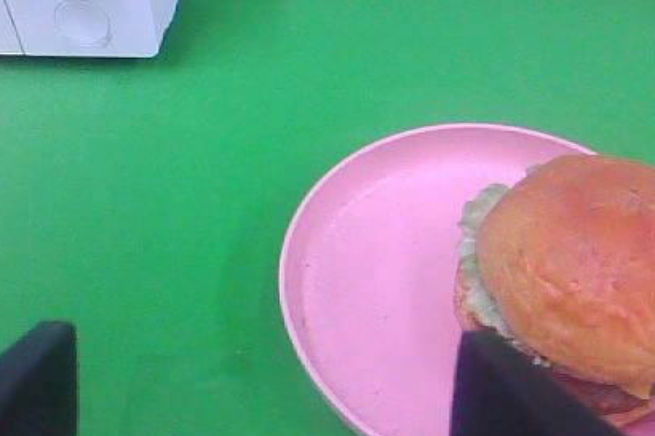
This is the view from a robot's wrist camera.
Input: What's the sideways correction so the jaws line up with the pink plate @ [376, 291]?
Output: Roughly 58 mm right for the pink plate @ [376, 291].
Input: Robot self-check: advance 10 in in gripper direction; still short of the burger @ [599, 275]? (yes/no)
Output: no
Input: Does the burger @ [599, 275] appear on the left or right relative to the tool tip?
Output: Hmm, right.
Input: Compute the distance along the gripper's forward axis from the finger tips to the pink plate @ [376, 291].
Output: It's 259 mm.
